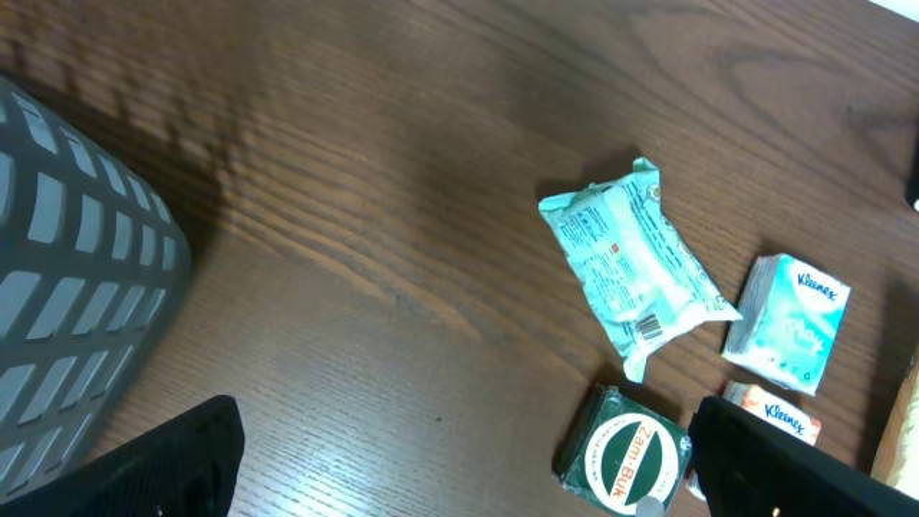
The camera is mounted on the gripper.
In image terms, the vertical direction the grey basket @ (94, 246) must move to reach the printed barcode is down.
The pale green wipes packet is the target; the vertical direction the dark green Zam-Buk tin @ (626, 450) needs to travel in the image is up.
To be in the horizontal centre of the wrist-camera image, the dark green Zam-Buk tin @ (626, 450) would need to be nudged to the left.
Horizontal move in the image needed to bring the dark green Zam-Buk tin @ (626, 450) to the grey basket @ (94, 246): left.
For the printed barcode to get to the grey basket @ (94, 246), it must be dragged across the image to the left.
To reach the Kleenex pack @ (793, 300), the dark green Zam-Buk tin @ (626, 450) would have to move horizontally in the image, toward the right.
